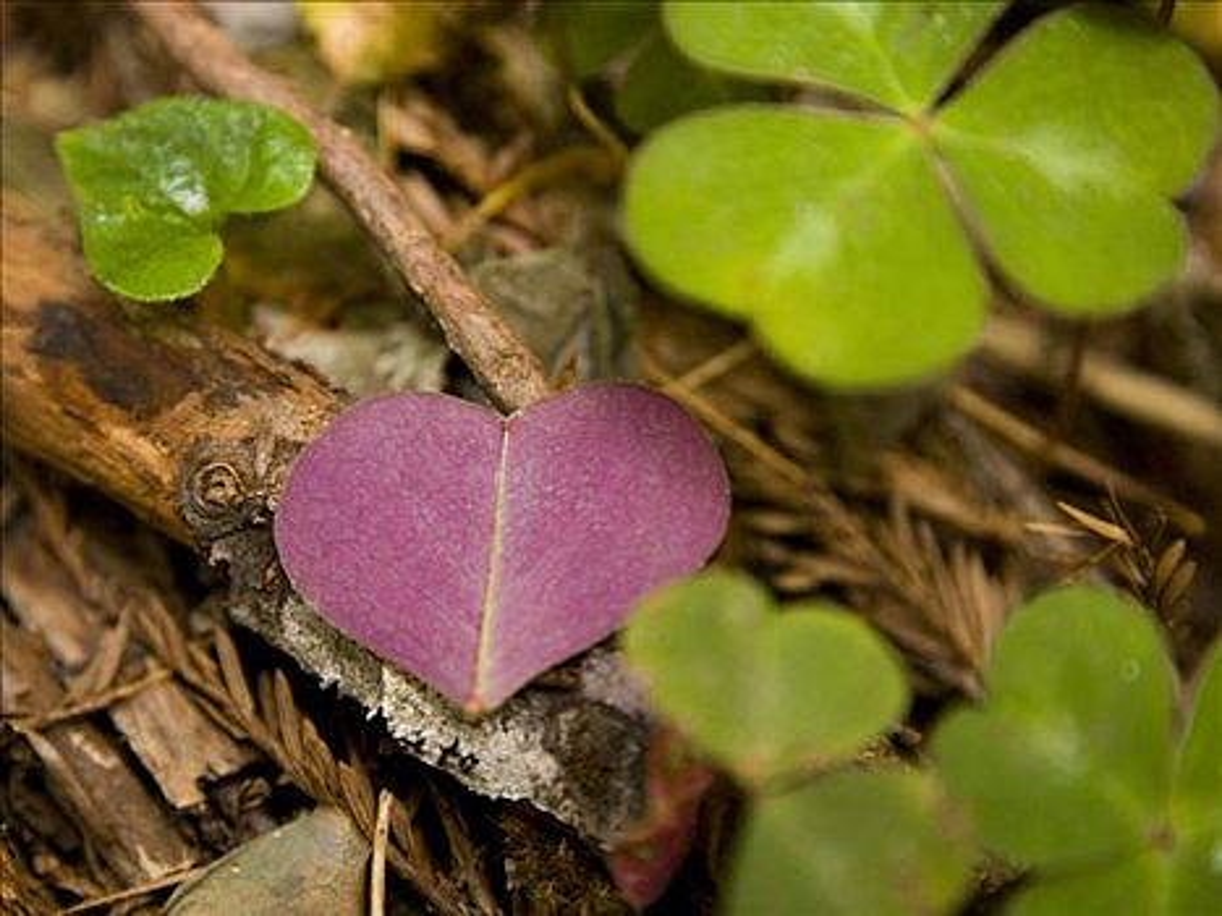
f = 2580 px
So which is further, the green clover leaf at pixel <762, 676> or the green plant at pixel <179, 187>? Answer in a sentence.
As for the green clover leaf at pixel <762, 676> and the green plant at pixel <179, 187>, the farther away is the green plant.
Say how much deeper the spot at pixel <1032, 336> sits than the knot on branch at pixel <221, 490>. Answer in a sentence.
From the viewpoint, the spot at pixel <1032, 336> is farther than the knot on branch at pixel <221, 490> by approximately 6.5 cm.
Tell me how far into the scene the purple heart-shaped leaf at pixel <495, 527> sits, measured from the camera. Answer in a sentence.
Seen from the camera, the purple heart-shaped leaf at pixel <495, 527> lies at a depth of 18.3 cm.
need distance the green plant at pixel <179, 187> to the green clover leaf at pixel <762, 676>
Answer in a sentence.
Measured in 3D, the distance from the green plant at pixel <179, 187> to the green clover leaf at pixel <762, 676> is 6.9 cm.
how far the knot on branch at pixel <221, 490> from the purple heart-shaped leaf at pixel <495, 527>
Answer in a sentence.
In the real scene, the knot on branch at pixel <221, 490> and the purple heart-shaped leaf at pixel <495, 527> are separated by 2.3 cm, point to point.
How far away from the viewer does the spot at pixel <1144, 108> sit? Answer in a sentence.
The depth of the spot at pixel <1144, 108> is 19.0 cm.
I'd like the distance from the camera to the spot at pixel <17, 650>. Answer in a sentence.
The spot at pixel <17, 650> lies at roughly 21.1 cm from the camera.
